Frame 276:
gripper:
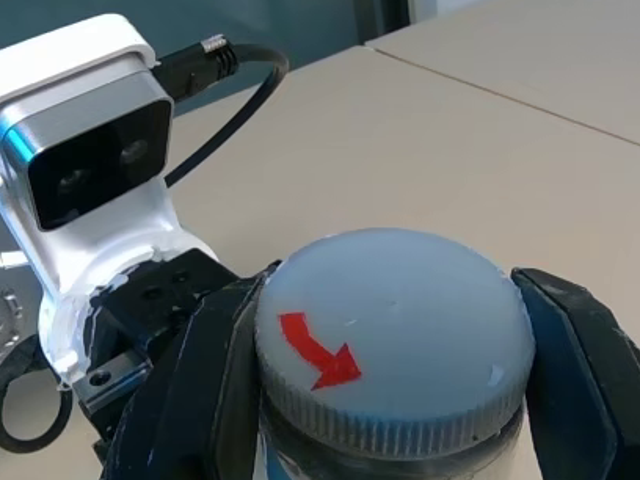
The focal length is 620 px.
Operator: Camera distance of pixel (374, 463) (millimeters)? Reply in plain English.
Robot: Estimated at 97 millimeters.
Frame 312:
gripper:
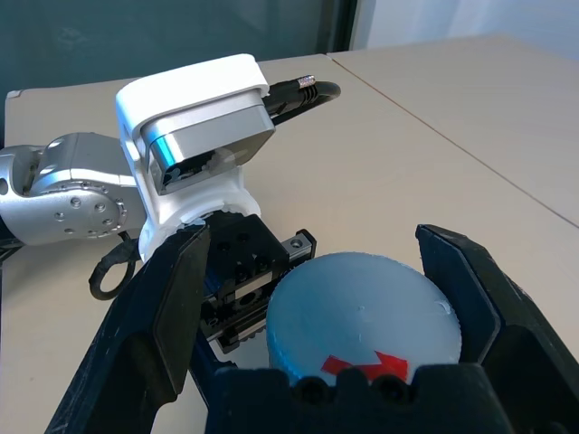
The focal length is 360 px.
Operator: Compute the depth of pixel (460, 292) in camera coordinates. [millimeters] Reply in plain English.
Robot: 94 millimeters.
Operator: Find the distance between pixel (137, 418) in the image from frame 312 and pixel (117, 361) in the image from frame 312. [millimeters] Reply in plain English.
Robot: Just about 15 millimeters.
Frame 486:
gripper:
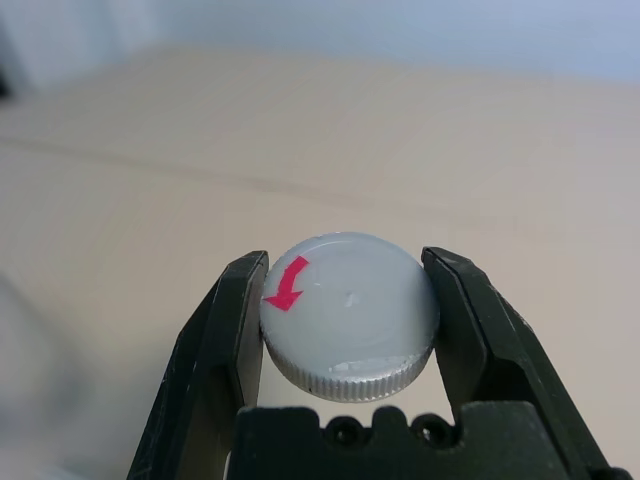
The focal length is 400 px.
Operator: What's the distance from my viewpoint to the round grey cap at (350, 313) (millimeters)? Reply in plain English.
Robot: Maybe 101 millimeters.
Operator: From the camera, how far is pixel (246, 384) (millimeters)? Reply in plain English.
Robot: That's 85 millimeters.
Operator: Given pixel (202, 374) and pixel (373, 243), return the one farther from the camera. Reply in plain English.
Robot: That would be pixel (373, 243).
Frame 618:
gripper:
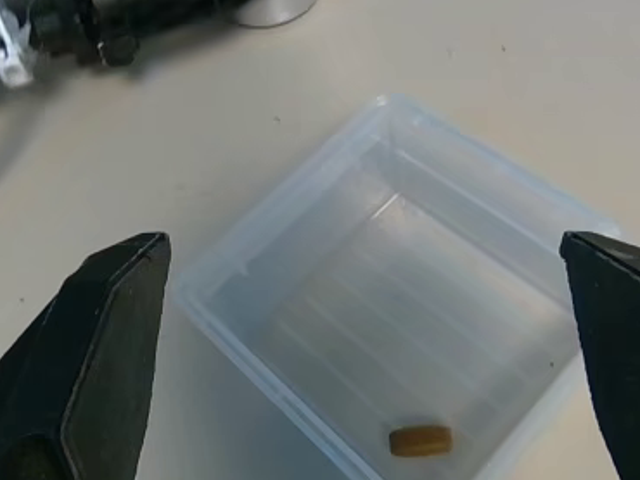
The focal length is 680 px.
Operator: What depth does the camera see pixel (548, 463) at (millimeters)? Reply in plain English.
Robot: I'd estimate 221 millimeters.
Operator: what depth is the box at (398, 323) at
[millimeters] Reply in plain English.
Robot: It's roughly 256 millimeters from the lens.
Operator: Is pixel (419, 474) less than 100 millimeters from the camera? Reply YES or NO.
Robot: NO
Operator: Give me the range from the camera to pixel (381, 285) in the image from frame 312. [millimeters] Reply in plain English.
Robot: I'd estimate 105 millimeters.
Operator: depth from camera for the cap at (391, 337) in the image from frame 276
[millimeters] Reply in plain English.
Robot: It's roughly 103 millimeters from the lens.
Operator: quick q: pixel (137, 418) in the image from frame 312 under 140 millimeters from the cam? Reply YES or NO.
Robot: YES
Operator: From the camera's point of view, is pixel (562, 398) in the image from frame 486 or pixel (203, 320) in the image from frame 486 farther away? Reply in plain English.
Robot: Pixel (203, 320) in the image from frame 486 sits farther back.
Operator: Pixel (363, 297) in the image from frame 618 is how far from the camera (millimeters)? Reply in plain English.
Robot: Maybe 264 millimeters.
